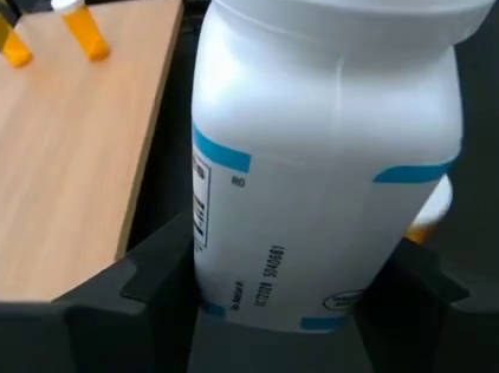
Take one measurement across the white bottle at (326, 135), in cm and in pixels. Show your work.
True span: about 3.7 cm
Opposite edges: (193, 126), (460, 144)
Apparent span = sqrt((460 - 193)^2 + (144 - 126)^2) = 268 px
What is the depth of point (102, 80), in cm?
34.4
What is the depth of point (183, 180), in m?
0.322
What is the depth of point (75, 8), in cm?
31.9
